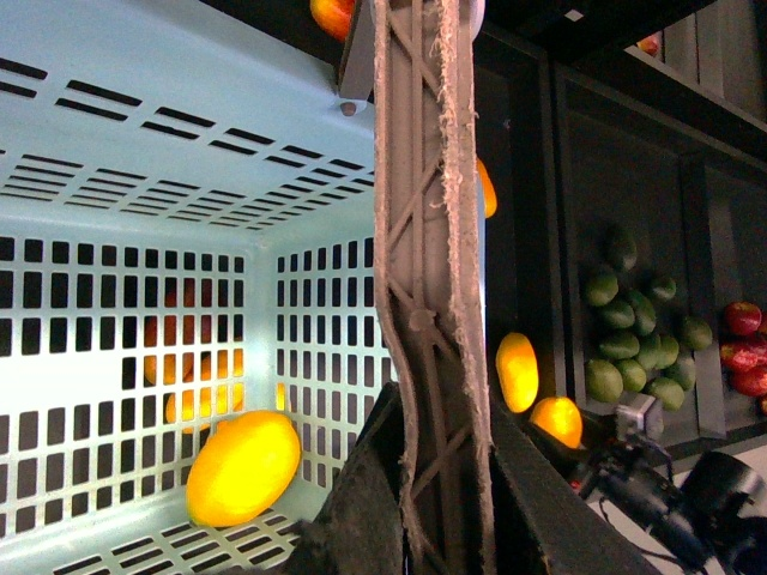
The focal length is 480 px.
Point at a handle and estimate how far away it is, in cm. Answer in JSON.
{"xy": [426, 238], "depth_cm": 7.7}
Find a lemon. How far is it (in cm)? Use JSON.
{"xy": [243, 468], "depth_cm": 32.9}
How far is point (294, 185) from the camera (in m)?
0.27
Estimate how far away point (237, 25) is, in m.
0.16
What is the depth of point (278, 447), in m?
0.34
